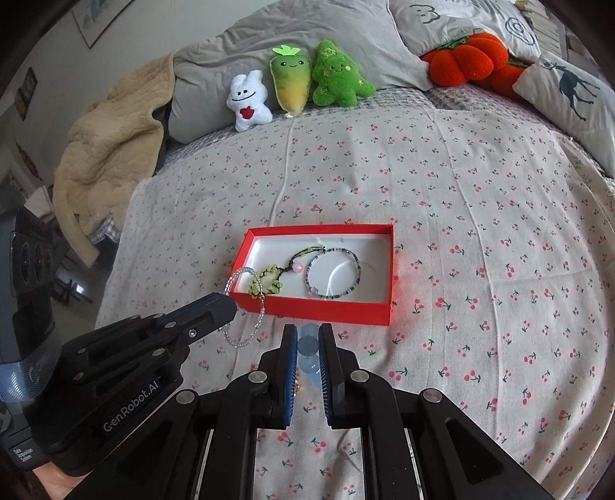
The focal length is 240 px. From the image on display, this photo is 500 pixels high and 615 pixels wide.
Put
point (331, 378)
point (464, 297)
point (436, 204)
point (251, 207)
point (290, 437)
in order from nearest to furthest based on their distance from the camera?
point (331, 378), point (290, 437), point (464, 297), point (436, 204), point (251, 207)

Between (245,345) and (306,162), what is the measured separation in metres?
0.320

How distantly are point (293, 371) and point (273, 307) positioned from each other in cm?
17.6

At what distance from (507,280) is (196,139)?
957mm

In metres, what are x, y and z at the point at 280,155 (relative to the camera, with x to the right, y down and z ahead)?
(-0.055, -0.223, 0.418)

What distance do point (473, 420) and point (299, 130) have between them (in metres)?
0.532

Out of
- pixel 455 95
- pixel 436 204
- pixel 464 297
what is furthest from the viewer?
pixel 455 95

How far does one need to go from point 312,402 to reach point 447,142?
1.467 feet

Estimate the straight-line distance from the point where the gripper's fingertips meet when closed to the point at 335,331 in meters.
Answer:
0.126

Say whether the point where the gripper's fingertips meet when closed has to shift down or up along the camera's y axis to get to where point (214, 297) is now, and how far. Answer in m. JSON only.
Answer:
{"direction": "up", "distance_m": 0.019}

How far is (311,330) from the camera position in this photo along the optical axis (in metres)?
0.115

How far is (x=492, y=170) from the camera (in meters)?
0.285

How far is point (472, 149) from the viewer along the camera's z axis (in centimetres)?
30.4

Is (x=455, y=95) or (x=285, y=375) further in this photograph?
(x=455, y=95)

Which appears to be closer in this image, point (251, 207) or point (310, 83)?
point (251, 207)

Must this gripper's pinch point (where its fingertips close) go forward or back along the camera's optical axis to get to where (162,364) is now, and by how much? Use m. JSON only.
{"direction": "back", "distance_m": 0.050}

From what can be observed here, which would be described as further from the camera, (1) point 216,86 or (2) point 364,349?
(1) point 216,86

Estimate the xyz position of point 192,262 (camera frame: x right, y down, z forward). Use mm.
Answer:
(-196, -14, 367)

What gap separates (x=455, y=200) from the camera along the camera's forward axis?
0.936ft

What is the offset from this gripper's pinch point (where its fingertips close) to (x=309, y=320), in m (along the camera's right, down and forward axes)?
(0.000, 0.020, 0.135)

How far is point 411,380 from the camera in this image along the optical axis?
0.638 feet

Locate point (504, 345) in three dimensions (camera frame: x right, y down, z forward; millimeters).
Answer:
(204, 78, 175)

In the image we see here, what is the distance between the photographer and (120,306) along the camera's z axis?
386 mm

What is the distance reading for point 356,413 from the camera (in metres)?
0.065

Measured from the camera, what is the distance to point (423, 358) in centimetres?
20.2

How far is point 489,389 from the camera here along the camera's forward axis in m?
0.160

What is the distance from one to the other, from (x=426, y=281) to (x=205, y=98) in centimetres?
78.9
